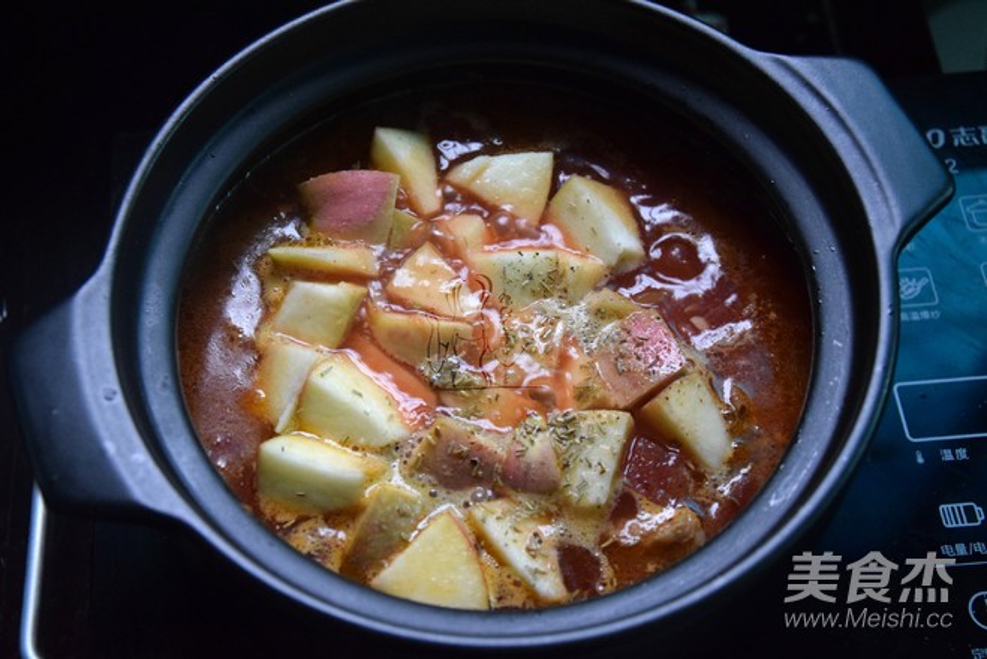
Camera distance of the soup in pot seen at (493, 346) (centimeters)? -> 55.6 centimeters
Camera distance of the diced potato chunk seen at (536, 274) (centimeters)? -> 56.7 centimeters
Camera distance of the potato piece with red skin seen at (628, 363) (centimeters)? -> 54.8 centimeters
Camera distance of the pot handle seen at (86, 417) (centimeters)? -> 48.6 centimeters
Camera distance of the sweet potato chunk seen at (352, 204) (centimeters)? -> 57.5 centimeters
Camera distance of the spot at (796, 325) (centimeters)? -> 55.1 centimeters
